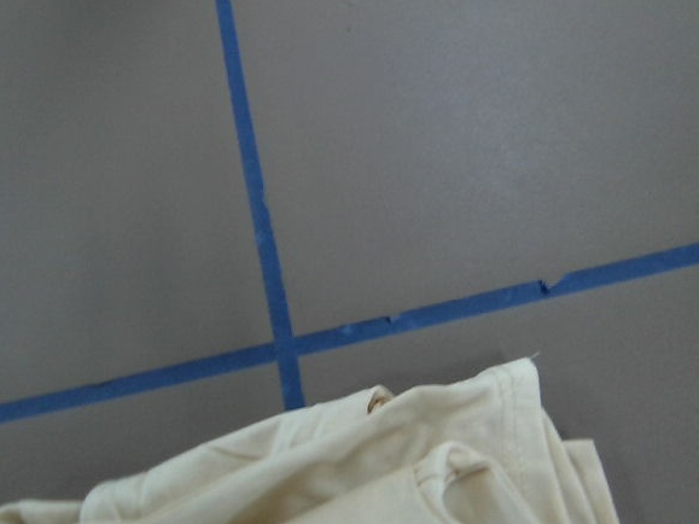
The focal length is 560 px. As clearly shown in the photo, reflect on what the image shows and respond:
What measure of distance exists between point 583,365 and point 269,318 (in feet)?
0.484

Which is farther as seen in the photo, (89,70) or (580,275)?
(89,70)

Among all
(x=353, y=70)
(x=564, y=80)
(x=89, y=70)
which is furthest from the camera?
(x=89, y=70)

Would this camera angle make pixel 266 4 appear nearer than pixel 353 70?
No

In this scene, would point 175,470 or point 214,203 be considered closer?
point 175,470

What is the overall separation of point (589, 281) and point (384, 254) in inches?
3.83

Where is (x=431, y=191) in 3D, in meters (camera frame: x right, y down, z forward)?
(0.043, -0.037, 0.292)

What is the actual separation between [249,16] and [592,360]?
284 millimetres

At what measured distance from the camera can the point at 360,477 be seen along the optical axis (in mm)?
235

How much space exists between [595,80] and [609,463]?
19.6cm

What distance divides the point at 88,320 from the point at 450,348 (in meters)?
0.187

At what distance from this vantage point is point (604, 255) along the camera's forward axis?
0.876 feet

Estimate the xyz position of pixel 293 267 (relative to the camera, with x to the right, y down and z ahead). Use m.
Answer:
(-0.029, 0.003, 0.286)

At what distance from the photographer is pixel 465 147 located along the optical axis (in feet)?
0.980

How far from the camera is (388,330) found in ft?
0.878

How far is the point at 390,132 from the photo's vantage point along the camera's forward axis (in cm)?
30.9

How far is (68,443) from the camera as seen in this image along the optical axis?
10.58 inches

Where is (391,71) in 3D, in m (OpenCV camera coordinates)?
(0.024, -0.110, 0.324)

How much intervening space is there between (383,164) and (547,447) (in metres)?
0.160

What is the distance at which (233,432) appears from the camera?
0.251m

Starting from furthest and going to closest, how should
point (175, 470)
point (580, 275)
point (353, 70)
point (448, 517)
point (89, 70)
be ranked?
point (89, 70) → point (353, 70) → point (580, 275) → point (175, 470) → point (448, 517)

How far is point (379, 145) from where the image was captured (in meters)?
0.306

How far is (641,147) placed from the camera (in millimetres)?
285
